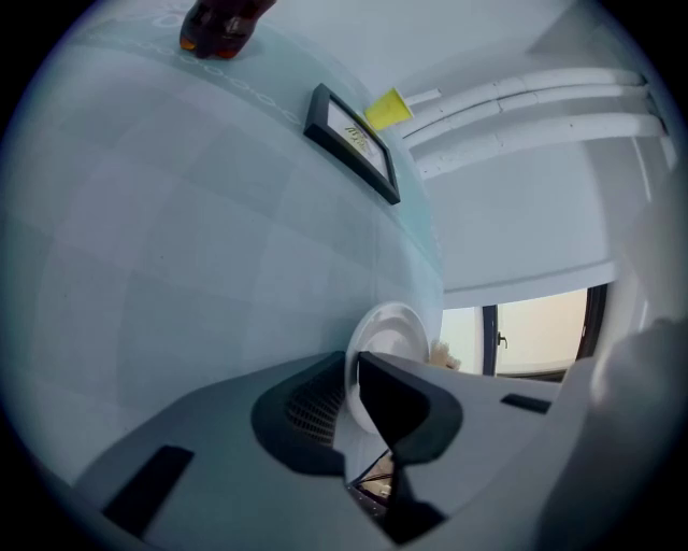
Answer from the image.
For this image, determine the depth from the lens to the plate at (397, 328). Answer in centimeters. 15.8 cm
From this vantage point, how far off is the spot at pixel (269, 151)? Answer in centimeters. 8.7 cm
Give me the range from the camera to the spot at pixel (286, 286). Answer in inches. 3.4 in
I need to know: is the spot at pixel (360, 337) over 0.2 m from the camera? nope
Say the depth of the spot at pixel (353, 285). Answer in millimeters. 129 mm
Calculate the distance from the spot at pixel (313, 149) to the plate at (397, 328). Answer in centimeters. 18.7 cm
